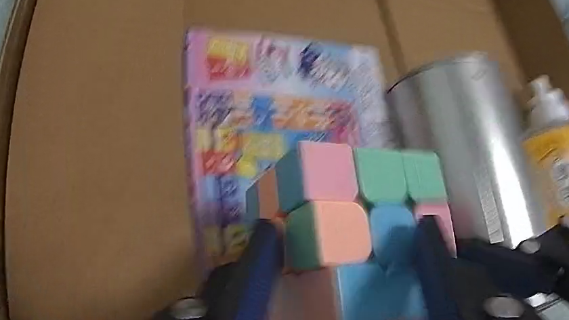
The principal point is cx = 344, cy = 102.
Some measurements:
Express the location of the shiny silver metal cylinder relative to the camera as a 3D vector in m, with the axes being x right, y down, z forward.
[0.069, 0.011, 0.242]
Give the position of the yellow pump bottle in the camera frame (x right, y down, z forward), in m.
[0.159, 0.032, 0.269]
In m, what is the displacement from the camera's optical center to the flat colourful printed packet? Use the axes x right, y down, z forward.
[-0.041, -0.013, 0.238]
